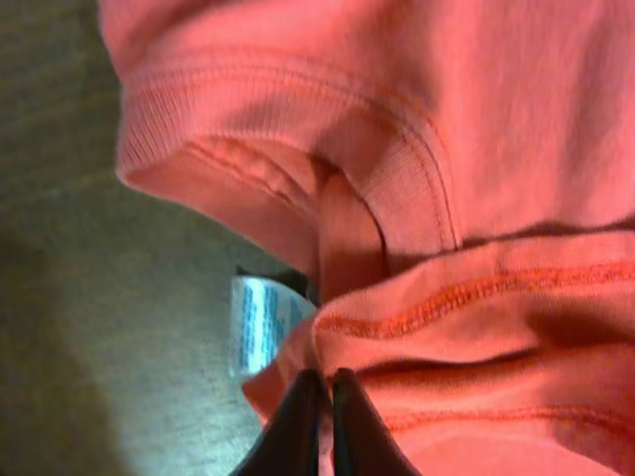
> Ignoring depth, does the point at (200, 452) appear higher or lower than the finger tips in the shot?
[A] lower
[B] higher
A
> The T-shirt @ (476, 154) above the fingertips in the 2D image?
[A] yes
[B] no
A
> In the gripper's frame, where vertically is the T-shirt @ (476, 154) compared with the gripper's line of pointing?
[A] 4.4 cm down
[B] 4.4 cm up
B
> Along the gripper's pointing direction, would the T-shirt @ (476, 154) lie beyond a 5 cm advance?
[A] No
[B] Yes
A
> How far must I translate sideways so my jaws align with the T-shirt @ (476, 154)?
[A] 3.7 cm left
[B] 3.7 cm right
B
